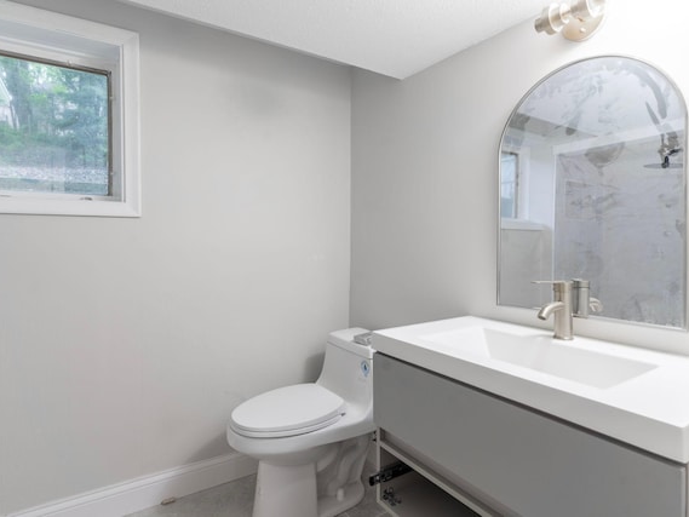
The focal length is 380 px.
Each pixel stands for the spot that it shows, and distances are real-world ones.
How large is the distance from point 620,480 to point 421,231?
3.88 feet

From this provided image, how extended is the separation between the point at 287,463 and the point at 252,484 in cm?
50

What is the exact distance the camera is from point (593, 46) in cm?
112

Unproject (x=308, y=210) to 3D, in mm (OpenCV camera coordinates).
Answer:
(-199, -264, 2033)

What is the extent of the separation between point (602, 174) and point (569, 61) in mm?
380

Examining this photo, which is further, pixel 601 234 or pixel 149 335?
pixel 149 335

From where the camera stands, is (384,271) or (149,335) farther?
(384,271)

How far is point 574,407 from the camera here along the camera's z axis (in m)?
0.68

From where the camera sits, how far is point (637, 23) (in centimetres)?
104

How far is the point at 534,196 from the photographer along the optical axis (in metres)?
1.28

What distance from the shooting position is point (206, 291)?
5.75 ft

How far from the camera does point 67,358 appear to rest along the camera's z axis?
1.47 m

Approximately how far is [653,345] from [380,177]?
1296 millimetres

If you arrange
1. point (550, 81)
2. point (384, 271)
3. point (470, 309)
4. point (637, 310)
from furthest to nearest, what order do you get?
1. point (384, 271)
2. point (470, 309)
3. point (550, 81)
4. point (637, 310)

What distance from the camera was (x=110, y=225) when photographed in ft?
5.04

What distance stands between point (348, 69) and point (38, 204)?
5.36 ft

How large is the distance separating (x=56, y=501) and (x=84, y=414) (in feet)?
1.10

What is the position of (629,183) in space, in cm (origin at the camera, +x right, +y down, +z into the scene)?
(78, -21, 105)

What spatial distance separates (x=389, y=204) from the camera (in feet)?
6.18

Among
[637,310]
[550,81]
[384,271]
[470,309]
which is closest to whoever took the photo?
[637,310]

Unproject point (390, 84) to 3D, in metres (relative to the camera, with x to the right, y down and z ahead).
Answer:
(0.22, -0.86, 1.85)

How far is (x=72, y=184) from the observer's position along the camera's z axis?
155cm

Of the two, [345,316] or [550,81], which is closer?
[550,81]
